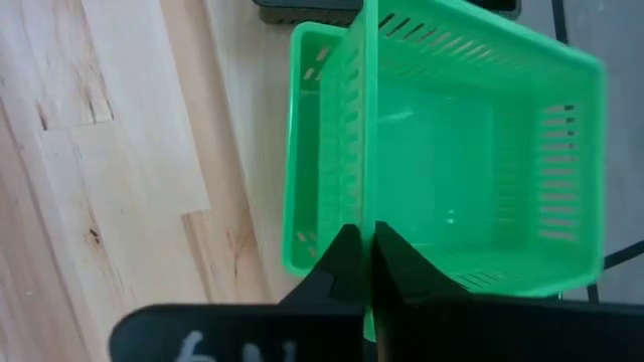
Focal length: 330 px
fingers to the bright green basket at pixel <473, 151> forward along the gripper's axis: 5 inches.
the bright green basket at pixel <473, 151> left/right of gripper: Right.
